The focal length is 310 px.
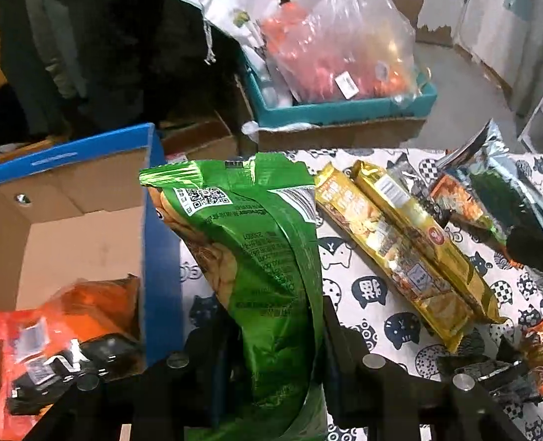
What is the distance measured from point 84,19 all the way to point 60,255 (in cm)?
34.6

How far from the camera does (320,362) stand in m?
0.089

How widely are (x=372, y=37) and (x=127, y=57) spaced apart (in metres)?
0.405

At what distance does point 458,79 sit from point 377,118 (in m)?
1.180

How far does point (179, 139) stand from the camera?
2.353 ft

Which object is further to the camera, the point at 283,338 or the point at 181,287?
the point at 181,287

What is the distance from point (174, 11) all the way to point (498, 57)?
169.4 centimetres

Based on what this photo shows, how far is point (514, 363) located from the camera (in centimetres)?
18.5

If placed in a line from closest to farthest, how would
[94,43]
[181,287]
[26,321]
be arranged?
[26,321] < [181,287] < [94,43]

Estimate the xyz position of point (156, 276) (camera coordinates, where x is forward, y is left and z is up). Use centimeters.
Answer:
(19.7, 7.9, -3.8)

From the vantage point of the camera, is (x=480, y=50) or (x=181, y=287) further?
(x=480, y=50)

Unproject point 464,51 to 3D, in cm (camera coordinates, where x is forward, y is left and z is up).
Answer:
(135.4, -116.5, 103.3)

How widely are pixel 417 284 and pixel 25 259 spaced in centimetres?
44.4

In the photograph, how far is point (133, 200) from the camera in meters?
0.314

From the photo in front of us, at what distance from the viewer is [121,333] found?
144 millimetres

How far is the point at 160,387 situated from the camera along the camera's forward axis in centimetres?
6.5

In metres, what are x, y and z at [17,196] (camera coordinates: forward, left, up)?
(0.264, 0.300, 0.029)

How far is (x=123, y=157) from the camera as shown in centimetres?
25.7

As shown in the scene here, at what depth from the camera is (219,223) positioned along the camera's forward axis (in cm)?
8.7

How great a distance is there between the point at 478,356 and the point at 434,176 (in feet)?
0.736

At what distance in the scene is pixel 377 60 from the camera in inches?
17.29

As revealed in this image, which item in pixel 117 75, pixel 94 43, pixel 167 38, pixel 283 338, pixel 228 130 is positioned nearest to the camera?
pixel 283 338

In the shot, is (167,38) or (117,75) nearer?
(117,75)
